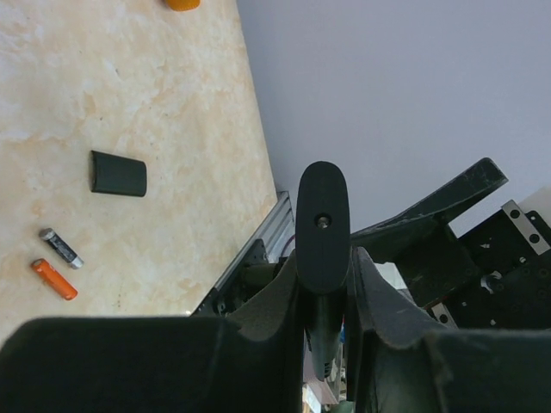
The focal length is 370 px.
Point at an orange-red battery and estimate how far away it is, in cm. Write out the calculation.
Position in the image: (41, 267)
Opposite edges: (35, 260), (72, 297)
Apparent size = √((72 - 35)² + (297 - 260)²) = 52 px
Physical size ≈ 4.3 cm
Depth = focal length × physical size / apparent size = 370 × 4.3 / 52 = 30.6 cm
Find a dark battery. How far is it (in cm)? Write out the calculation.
Position in the image: (46, 234)
Opposite edges: (43, 230), (80, 267)
Apparent size = √((80 - 43)² + (267 - 230)²) = 52 px
Physical size ≈ 4.3 cm
Depth = focal length × physical size / apparent size = 370 × 4.3 / 52 = 30.6 cm
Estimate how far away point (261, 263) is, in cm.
69.4
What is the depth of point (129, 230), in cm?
38.7
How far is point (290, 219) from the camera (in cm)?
90.8
